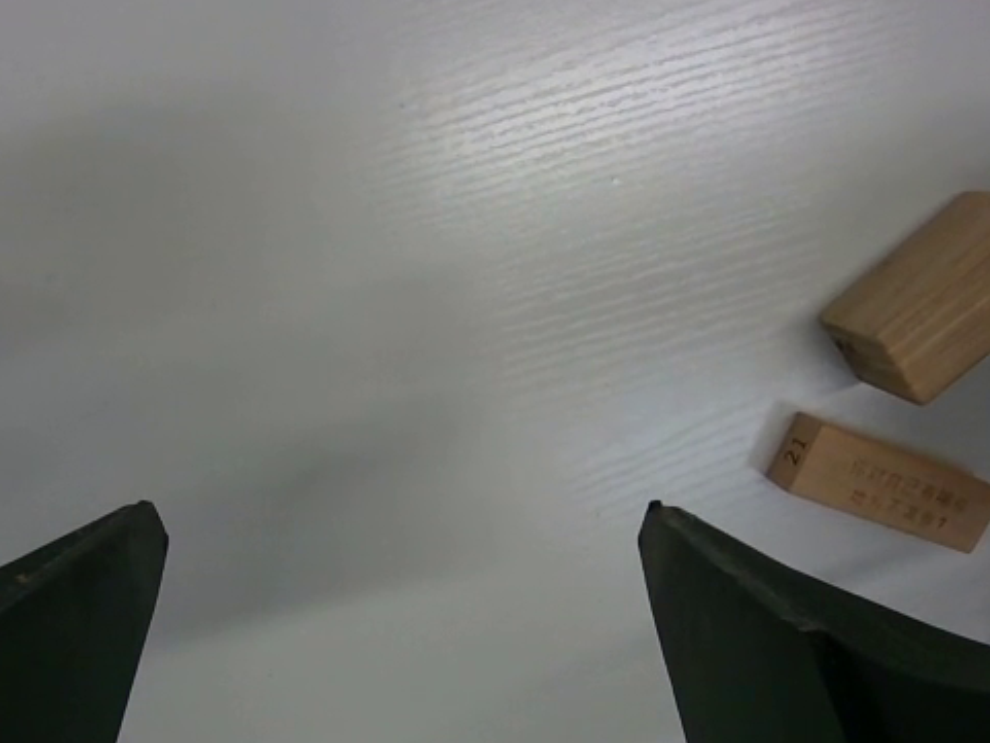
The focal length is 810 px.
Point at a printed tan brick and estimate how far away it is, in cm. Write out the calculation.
Pixel: (884, 486)
Endpoints: (871, 522), (898, 444)
Apparent size = sqrt((898 - 871)^2 + (522 - 444)^2) = 83 px
Real size: about 2.7 cm
Distance from the camera = focal length * real size / apparent size = 810 * 2.7 / 83 = 26.3 cm
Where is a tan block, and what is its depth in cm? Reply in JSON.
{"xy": [949, 295], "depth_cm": 22.3}
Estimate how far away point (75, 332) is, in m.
0.226
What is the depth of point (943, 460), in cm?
27.2
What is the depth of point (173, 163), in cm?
21.6
